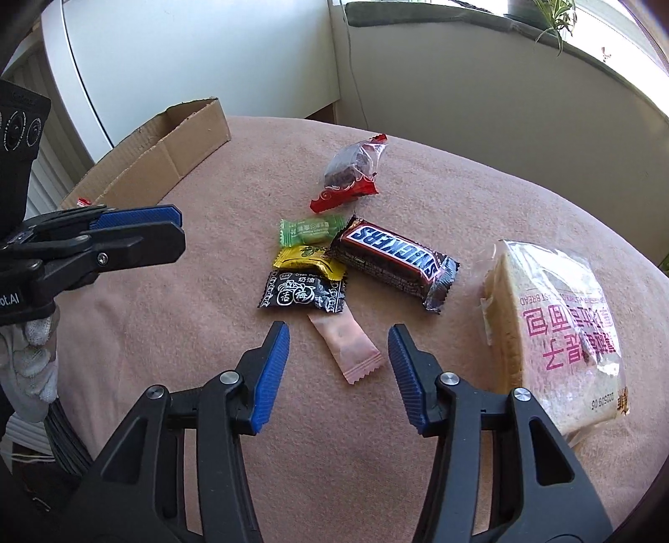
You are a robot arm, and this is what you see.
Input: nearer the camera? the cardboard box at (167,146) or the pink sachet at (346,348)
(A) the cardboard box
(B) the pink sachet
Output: (B) the pink sachet
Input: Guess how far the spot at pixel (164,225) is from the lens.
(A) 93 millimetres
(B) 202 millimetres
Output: (A) 93 millimetres
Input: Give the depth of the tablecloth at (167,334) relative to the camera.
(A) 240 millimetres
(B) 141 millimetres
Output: (B) 141 millimetres
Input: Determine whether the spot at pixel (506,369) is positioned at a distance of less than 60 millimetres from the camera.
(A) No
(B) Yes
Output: (A) No
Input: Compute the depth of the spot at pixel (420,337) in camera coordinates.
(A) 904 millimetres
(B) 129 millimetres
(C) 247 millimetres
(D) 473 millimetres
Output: (B) 129 millimetres
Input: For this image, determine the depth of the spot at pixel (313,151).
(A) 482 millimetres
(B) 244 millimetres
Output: (B) 244 millimetres
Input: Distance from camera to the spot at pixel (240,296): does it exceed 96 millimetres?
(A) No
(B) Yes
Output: (B) Yes
